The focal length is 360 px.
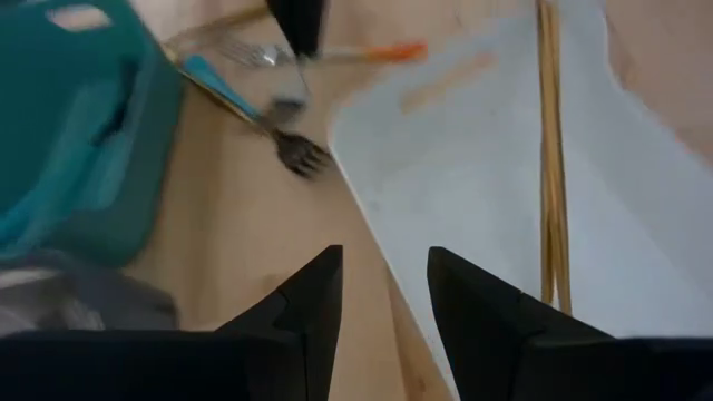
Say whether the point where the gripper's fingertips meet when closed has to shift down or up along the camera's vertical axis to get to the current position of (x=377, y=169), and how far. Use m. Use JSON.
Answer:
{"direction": "up", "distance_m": 0.039}

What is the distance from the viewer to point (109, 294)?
0.193 m

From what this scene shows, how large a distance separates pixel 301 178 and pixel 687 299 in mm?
233

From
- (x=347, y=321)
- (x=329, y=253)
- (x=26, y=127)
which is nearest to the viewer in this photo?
(x=329, y=253)

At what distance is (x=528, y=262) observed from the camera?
0.674 feet

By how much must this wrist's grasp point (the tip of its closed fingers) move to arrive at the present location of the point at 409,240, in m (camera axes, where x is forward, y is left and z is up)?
(0.115, -0.021, -0.003)

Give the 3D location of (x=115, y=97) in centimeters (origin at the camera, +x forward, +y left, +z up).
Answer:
(32.4, 22.1, 9.7)

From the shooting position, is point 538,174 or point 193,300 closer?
point 538,174

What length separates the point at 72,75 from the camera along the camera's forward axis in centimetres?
31.0

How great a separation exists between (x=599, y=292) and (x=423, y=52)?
0.199 metres

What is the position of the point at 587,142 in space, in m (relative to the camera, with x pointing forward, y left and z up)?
(0.222, -0.142, 0.039)

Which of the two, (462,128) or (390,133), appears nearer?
(390,133)

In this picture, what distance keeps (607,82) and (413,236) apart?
5.07 inches

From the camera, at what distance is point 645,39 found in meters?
0.242

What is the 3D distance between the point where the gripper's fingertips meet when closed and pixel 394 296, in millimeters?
114

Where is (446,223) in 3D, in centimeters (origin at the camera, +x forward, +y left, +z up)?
(22.3, -5.4, -1.2)

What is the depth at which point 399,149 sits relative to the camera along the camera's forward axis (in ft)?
0.687

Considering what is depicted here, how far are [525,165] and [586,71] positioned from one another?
65 mm

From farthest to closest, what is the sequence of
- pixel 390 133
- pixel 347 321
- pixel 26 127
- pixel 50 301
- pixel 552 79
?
pixel 26 127
pixel 50 301
pixel 347 321
pixel 390 133
pixel 552 79

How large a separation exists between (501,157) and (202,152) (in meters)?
0.224

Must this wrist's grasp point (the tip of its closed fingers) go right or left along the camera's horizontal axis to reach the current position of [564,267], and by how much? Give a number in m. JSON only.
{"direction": "right", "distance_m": 0.084}

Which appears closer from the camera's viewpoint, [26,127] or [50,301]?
[50,301]

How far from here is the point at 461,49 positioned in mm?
172

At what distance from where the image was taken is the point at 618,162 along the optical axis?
0.708 feet

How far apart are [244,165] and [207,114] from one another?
6.6 cm

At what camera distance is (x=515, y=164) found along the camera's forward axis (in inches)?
8.94

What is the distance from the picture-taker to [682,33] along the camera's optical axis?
0.238 metres
